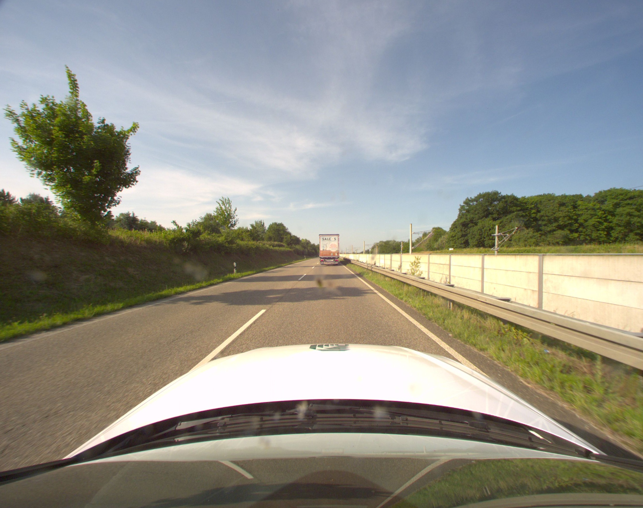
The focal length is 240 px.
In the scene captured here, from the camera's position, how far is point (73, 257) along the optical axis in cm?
1002

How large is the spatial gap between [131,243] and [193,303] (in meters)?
10.2

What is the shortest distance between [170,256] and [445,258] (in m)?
24.1

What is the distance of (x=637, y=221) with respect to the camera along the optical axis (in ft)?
226

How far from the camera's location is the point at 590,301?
35.8ft

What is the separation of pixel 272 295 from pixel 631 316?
14004 millimetres

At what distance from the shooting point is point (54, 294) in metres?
7.81

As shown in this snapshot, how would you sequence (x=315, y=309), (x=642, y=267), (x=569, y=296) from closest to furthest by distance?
(x=315, y=309)
(x=642, y=267)
(x=569, y=296)

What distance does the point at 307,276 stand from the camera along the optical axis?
16.9 meters

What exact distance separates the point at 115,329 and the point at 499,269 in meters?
20.2

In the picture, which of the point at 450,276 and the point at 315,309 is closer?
the point at 315,309

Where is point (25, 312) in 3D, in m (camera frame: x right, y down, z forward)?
(-8.34, 1.65, 6.69)

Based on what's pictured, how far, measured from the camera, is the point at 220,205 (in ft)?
88.1

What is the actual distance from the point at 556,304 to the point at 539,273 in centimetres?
182

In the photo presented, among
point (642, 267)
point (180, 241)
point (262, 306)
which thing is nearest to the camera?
point (262, 306)

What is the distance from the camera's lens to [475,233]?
78606mm

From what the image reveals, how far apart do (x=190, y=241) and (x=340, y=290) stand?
49.0 ft

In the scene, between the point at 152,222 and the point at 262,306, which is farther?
the point at 152,222

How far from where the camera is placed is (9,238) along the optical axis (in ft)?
28.5

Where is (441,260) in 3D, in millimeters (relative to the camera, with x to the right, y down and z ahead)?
(12195, 827, 25302)

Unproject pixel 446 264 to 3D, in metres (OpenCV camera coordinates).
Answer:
(12.18, 1.14, 24.37)

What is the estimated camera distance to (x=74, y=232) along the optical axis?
10821 mm

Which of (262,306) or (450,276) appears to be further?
(450,276)
